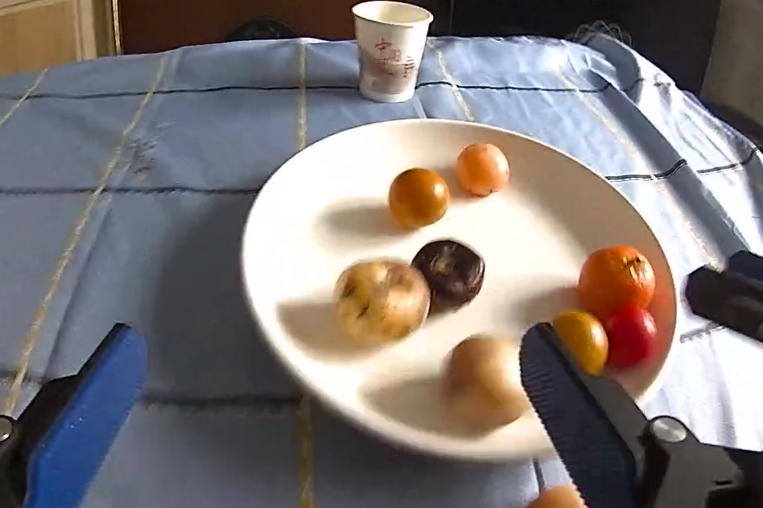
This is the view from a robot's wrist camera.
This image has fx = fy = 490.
Q: Leave the rightmost of the two items and take the other. Which one gets taken, the paper cup @ (390, 49) or the red fruit @ (632, 336)?
A: the paper cup
Q: Shifting my gaze from the tan round fruit @ (484, 381) to the red fruit @ (632, 336) in this shot, do my eyes move right or left?
A: right
Q: Switching sharp focus from the tan round fruit @ (484, 381) to the paper cup @ (390, 49), should the focus distance move nearer or farther?
A: farther
